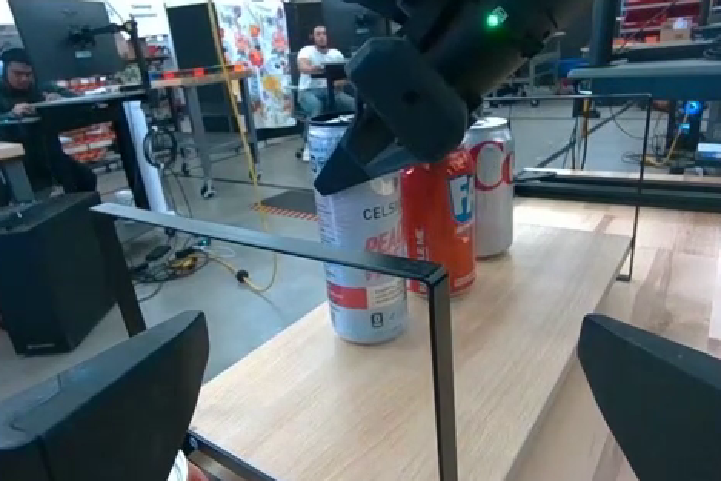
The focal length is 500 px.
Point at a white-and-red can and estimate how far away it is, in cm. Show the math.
Pixel: (492, 189)
Edges: (486, 117), (496, 255)
Apparent size = sqrt((496 - 486)^2 + (255 - 117)^2) = 138 px
Real size ≈ 12.8 cm
Distance = focal length * real size / apparent size = 500 * 12.8 / 138 = 46.4 cm
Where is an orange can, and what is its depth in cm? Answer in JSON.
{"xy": [440, 220], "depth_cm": 38.5}
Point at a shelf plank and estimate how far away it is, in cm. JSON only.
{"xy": [515, 381], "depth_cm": 29.7}
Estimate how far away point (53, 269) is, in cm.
212.9
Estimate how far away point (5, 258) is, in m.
2.044
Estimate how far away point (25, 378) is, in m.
1.986
